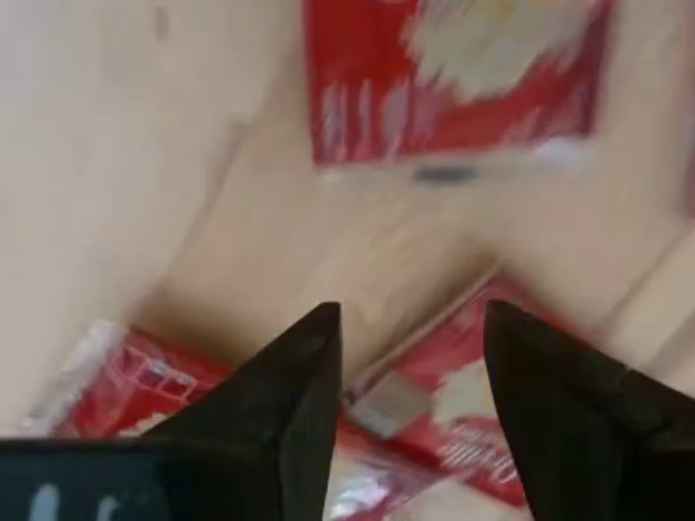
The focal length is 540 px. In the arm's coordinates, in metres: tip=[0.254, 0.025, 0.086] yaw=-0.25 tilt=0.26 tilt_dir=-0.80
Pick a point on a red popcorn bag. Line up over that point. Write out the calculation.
Red popcorn bag: at (457, 12)
Where the gripper would land: (344, 176)
Error right in the image ≈ 0.036 m
Error up in the image ≈ 0.052 m
Image right, in the arm's axes = (cos(yaw), sin(yaw)) = (cos(-0.25), sin(-0.25)) = (0.969, -0.247)
Image up, in the arm's axes = (-sin(yaw), cos(yaw)) = (0.247, 0.969)
Move = error right × image right + error up × image up = 0.036 × (0.969, -0.247) + 0.052 × (0.247, 0.969) = (0.048, 0.041) m
Goal = tip + move = (0.254, 0.025) + (0.048, 0.041) = (0.302, 0.066) m
Distance to move = √(0.048² + 0.041²) = 0.063 m
Lined up to begin with (within 0.02 m)? 0.063 ≥ 0.02, so no
